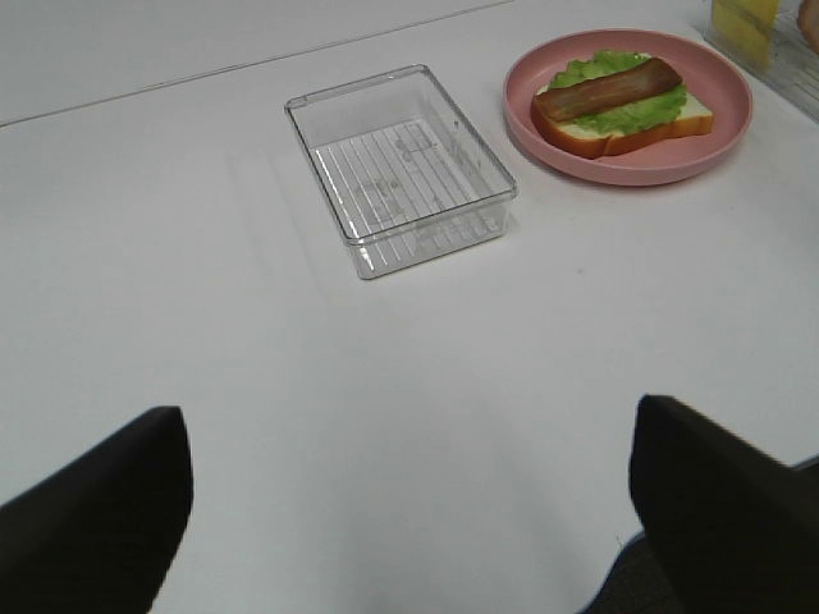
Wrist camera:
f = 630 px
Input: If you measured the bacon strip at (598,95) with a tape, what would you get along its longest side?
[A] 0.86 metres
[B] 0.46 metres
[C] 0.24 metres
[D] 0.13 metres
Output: D
